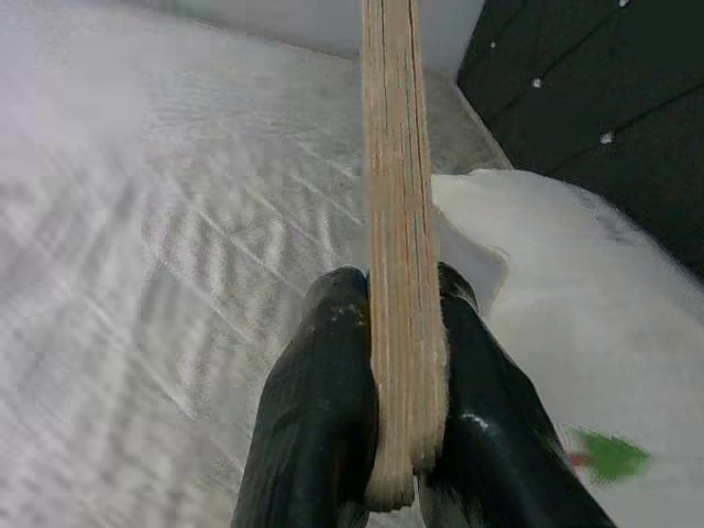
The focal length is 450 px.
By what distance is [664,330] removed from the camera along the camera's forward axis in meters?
0.407

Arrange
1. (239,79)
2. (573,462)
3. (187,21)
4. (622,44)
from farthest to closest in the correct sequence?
1. (187,21)
2. (239,79)
3. (622,44)
4. (573,462)

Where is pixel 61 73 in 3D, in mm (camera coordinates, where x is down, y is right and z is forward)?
(-350, -540, 823)

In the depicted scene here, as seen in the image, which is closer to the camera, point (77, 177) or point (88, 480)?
point (88, 480)

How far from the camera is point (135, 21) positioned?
1.088 metres

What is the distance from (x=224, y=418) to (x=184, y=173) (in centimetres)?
41.5

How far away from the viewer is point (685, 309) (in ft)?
1.407

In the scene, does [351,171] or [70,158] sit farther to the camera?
[351,171]

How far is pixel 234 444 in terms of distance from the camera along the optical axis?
1.351ft

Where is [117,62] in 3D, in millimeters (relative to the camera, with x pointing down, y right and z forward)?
(-409, -482, 907)

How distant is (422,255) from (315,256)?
0.564 m

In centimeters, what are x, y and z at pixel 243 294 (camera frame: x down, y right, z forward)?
(3.8, -13.5, 54.7)

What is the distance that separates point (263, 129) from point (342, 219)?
0.925 feet

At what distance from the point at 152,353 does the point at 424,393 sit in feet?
1.503

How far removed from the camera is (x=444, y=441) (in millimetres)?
59

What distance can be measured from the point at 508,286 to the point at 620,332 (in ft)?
0.359

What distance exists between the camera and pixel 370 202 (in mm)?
78

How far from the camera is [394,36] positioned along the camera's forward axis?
0.318 ft

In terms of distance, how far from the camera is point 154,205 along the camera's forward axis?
622 mm

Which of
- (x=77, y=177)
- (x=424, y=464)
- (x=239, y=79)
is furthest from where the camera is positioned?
(x=239, y=79)

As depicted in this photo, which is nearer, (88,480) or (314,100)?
(88,480)

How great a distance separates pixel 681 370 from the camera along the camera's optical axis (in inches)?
14.99

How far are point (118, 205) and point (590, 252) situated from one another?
59.2 cm
